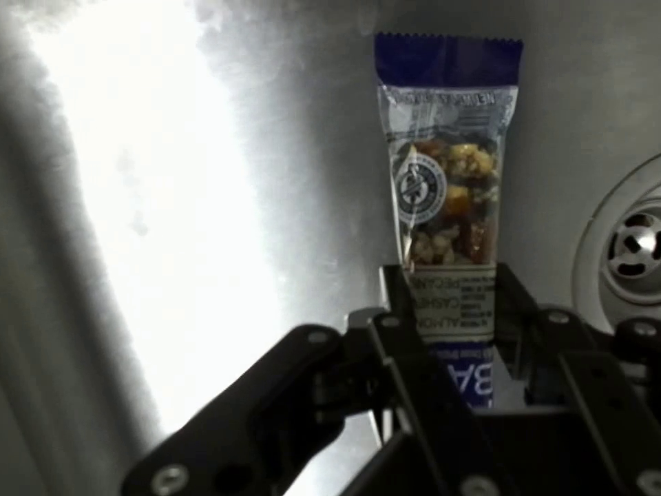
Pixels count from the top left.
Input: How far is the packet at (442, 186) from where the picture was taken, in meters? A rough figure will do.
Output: 0.15 meters
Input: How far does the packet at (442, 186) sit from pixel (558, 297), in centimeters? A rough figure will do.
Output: 10 centimeters
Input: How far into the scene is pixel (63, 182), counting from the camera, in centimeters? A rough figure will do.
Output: 20 centimeters
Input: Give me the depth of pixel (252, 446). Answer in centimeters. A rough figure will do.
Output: 9 centimeters
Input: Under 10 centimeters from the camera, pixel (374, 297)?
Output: No
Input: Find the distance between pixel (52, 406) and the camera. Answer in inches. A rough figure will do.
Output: 9 inches
